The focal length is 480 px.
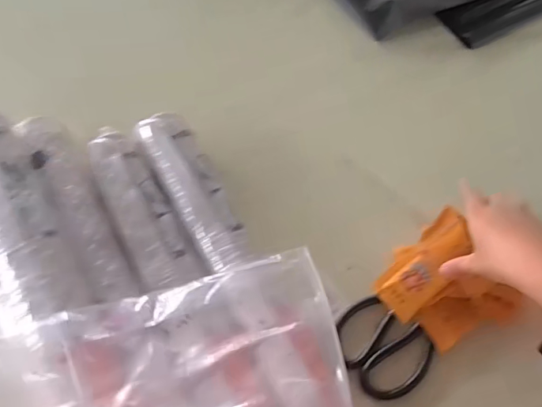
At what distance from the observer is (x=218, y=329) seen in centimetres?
45.7

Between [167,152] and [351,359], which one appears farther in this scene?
[167,152]

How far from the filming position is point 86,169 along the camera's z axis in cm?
56.1

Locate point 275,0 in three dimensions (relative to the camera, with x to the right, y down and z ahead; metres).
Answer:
(0.010, -0.303, 0.740)

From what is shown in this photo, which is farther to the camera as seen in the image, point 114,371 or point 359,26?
point 359,26

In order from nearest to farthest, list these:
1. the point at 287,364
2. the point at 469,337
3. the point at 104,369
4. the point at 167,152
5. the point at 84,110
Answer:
the point at 104,369 < the point at 287,364 < the point at 469,337 < the point at 167,152 < the point at 84,110

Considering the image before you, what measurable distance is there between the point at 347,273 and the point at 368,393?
0.135m

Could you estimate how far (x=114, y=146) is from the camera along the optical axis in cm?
54.6

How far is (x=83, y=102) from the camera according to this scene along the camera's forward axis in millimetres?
676

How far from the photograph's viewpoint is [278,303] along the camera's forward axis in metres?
0.454

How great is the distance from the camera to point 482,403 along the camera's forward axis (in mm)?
465

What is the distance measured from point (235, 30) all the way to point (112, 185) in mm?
332

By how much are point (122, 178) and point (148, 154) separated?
1.79 inches

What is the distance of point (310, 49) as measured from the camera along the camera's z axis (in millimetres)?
676

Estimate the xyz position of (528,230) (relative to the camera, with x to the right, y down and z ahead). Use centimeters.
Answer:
(24.0, 2.6, 42.1)

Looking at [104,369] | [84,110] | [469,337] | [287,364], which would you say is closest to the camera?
[104,369]

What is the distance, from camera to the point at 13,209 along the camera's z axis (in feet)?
1.561

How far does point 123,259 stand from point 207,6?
44.1 cm

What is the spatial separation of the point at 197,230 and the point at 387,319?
22.3 centimetres

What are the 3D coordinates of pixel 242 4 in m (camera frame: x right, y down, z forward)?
(-0.040, -0.300, 0.753)

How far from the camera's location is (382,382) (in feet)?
1.576

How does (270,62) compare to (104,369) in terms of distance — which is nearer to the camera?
(104,369)

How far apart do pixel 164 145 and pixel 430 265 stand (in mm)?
325
